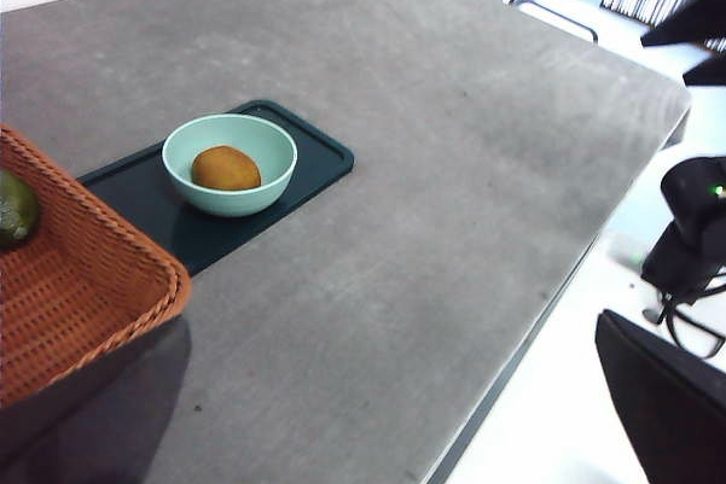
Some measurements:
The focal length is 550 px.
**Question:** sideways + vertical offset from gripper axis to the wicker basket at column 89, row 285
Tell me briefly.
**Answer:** Shift 246 millimeters left and 151 millimeters down.

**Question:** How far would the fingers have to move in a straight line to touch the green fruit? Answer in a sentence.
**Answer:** Measured from the fingertips, the green fruit is 427 millimeters away.

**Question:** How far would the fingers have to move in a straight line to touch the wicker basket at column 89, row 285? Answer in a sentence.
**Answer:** Measured from the fingertips, the wicker basket is 405 millimeters away.

